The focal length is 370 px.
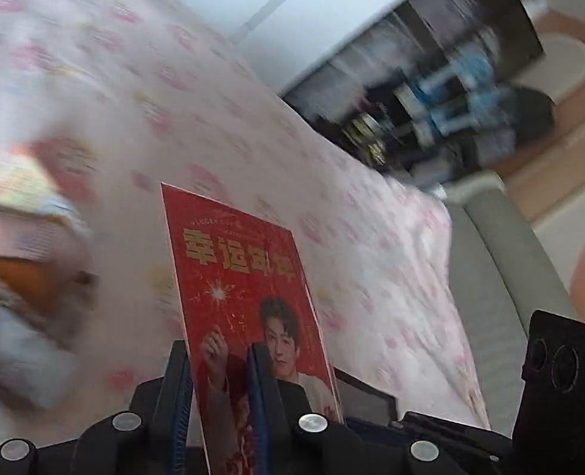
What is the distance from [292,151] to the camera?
896 mm

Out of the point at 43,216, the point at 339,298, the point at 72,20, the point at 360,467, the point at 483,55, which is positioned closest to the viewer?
the point at 360,467

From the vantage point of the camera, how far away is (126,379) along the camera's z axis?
264 millimetres

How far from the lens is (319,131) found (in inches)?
74.56

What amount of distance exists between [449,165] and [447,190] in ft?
2.404

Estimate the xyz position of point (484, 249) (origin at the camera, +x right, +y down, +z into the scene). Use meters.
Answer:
(0.734, 0.031, 1.257)

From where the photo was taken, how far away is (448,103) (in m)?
1.815

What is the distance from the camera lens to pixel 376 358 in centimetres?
68.6

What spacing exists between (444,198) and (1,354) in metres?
1.533

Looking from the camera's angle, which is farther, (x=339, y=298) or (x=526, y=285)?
(x=526, y=285)

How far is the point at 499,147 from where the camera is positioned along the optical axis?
200.9 centimetres

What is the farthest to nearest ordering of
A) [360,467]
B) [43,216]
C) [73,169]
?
[73,169] → [43,216] → [360,467]

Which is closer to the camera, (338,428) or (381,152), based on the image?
(338,428)

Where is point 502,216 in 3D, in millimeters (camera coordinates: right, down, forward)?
(845, -96, 1297)

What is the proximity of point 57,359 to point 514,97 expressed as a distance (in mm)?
2403

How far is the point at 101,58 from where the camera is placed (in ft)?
1.470

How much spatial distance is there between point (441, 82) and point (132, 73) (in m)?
1.733

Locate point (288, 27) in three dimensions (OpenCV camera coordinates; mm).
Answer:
(25, -956, 1490)

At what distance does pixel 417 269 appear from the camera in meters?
1.118

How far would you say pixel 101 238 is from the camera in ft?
1.009

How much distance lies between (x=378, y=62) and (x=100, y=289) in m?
1.777

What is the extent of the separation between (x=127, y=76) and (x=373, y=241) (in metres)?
0.758

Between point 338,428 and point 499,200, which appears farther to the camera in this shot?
point 499,200
